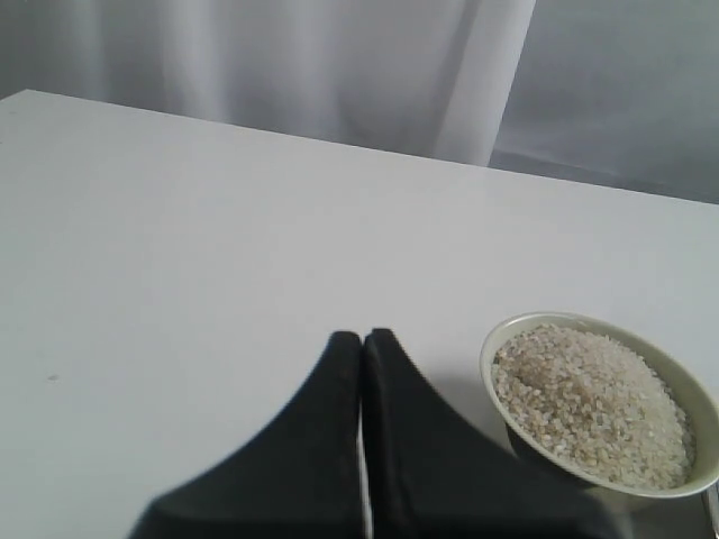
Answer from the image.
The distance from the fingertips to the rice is 0.221 m.
